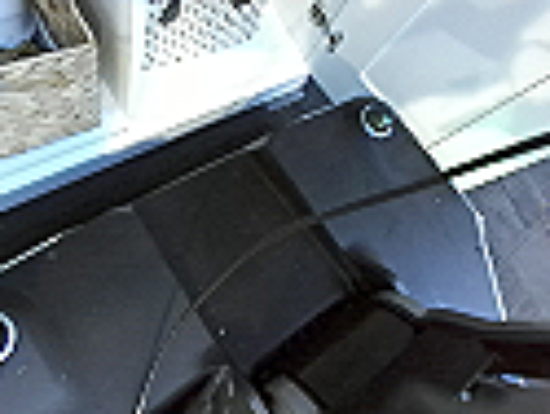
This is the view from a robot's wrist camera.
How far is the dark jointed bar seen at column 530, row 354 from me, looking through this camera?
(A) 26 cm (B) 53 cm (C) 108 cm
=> A
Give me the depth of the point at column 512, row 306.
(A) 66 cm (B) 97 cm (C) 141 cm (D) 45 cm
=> B
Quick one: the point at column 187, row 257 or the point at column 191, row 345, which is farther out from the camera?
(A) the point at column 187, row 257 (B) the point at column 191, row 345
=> A
